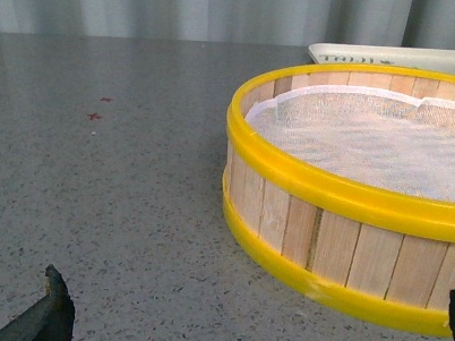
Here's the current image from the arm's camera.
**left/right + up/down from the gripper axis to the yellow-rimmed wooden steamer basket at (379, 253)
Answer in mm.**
Right 61 mm, then down 45 mm.

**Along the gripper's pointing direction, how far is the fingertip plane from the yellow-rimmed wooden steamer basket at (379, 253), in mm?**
81 mm.

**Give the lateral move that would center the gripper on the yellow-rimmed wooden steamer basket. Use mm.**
Right 61 mm.

